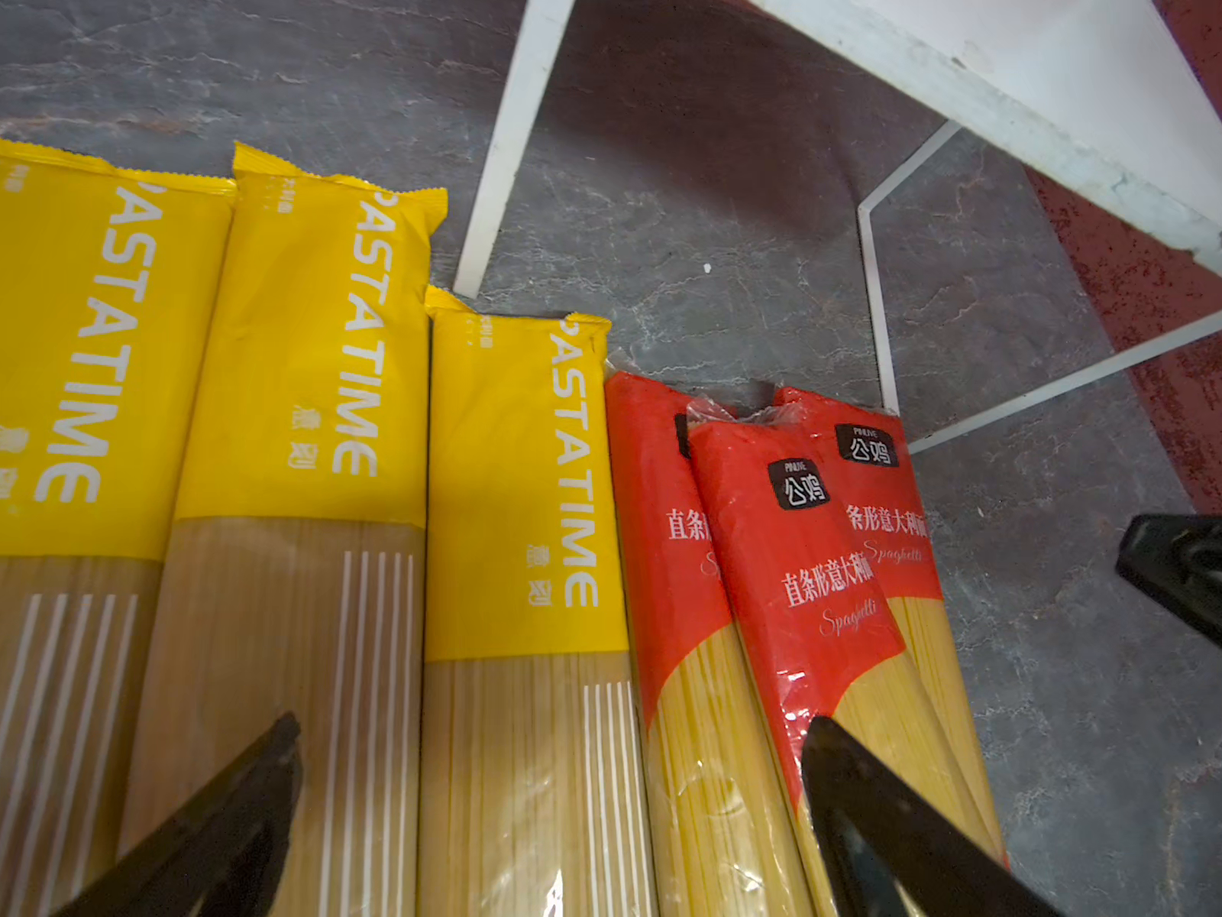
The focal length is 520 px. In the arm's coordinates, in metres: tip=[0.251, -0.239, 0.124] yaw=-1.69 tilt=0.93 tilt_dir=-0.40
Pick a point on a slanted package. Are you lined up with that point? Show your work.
Slanted package: at (534, 823)
Where the gripper would land, going straight down: (460, 722)
Offset right in the picture ≈ 0.025 m
Offset up in the picture ≈ -0.028 m
Picture right, in the arm's axes = (cos(yaw), sin(yaw)) = (cos(-1.69), sin(-1.69)) = (-0.119, -0.993)
Picture up, in the arm's axes = (-sin(yaw), cos(yaw)) = (0.993, -0.119)
Move = offset right · picture right + offset up · picture up = 0.025 · (-0.119, -0.993) + (-0.028) · (0.993, -0.119) = (-0.031, -0.021) m
Target = tip + move = (0.251, -0.239) + (-0.031, -0.021) = (0.220, -0.260) m
Length of the move = √((-0.031)² + (-0.021)²) = 0.037 m
Lined up (within 0.02 m)? 0.037 ≥ 0.02, so no
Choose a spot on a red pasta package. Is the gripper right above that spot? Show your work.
Red pasta package: at (819, 632)
Where the gripper would land, going straight down: (460, 722)
Offset right in the picture ≈ 0.135 m
Offset up in the picture ≈ 0.028 m
Picture right, in the arm's axes = (cos(yaw), sin(yaw)) = (cos(-1.69), sin(-1.69)) = (-0.119, -0.993)
Picture up, in the arm's axes = (-sin(yaw), cos(yaw)) = (0.993, -0.119)
Move = offset right · picture right + offset up · picture up = 0.135 · (-0.119, -0.993) + 0.028 · (0.993, -0.119) = (0.012, -0.137) m
Target = tip + move = (0.251, -0.239) + (0.012, -0.137) = (0.263, -0.376) m
Length of the move = √(0.012² + (-0.137)²) = 0.138 m
Lined up (within 0.02 m)? 0.138 ≥ 0.02, so no
